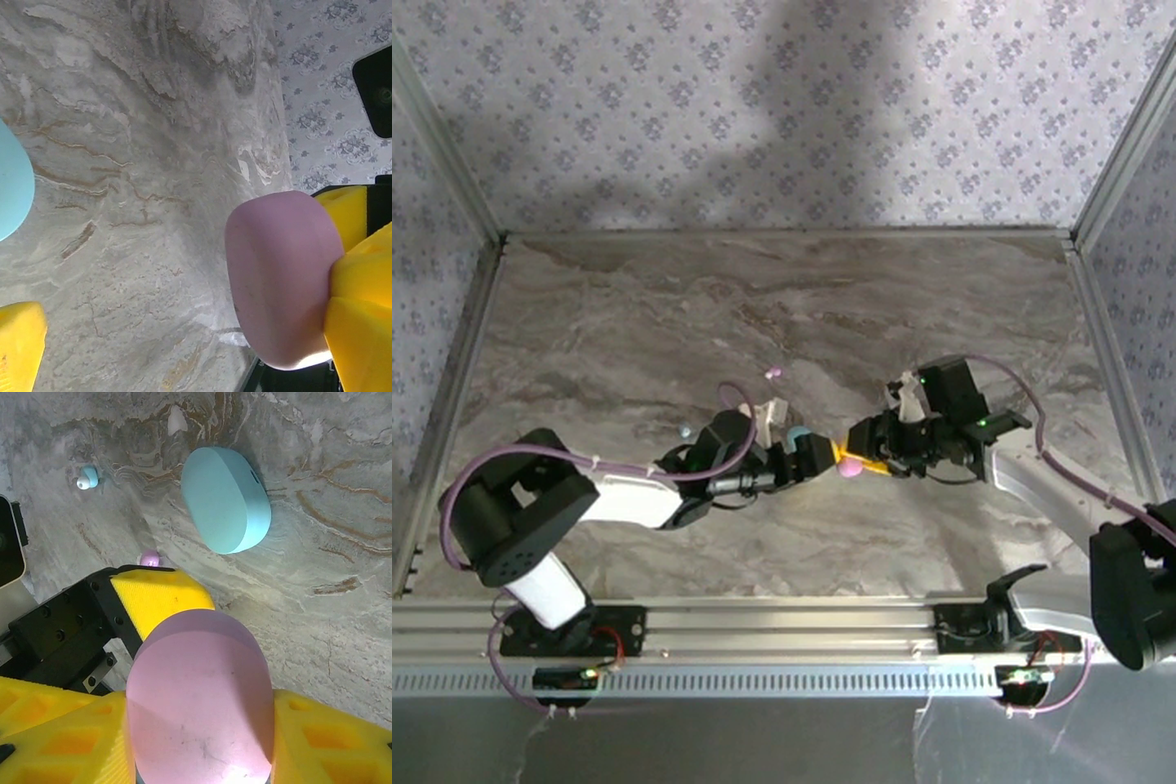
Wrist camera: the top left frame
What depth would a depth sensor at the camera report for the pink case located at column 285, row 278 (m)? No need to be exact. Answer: 0.09 m
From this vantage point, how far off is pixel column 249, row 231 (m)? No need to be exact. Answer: 0.10 m
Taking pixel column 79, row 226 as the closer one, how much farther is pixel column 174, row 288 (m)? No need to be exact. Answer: 0.07 m
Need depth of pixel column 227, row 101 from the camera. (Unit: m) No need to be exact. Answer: 0.32 m
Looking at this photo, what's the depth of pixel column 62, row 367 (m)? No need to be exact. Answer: 0.14 m
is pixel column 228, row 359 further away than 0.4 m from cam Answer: no
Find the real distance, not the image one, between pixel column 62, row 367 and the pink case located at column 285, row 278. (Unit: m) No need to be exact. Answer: 0.11 m
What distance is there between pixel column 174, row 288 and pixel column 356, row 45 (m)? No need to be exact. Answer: 0.52 m
